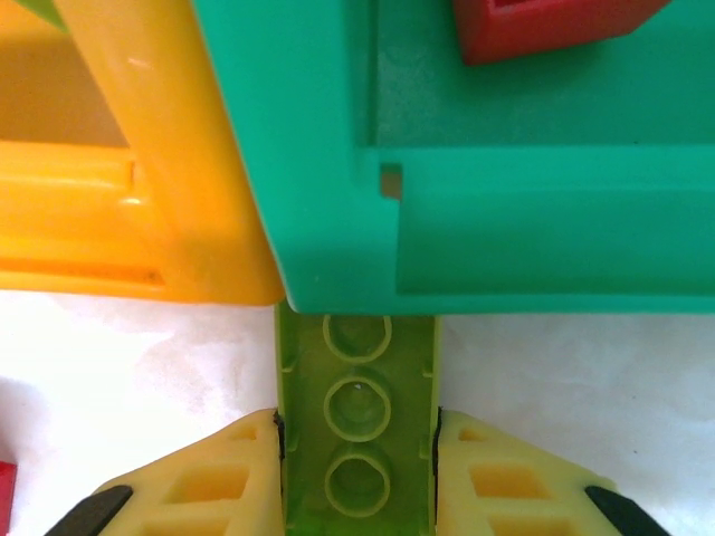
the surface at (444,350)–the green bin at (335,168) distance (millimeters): 64
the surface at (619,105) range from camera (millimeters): 88
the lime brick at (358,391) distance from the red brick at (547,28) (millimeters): 73
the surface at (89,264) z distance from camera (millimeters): 62
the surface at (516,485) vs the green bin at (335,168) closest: green bin at (335,168)
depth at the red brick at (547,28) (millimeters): 74
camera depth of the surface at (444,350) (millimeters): 96
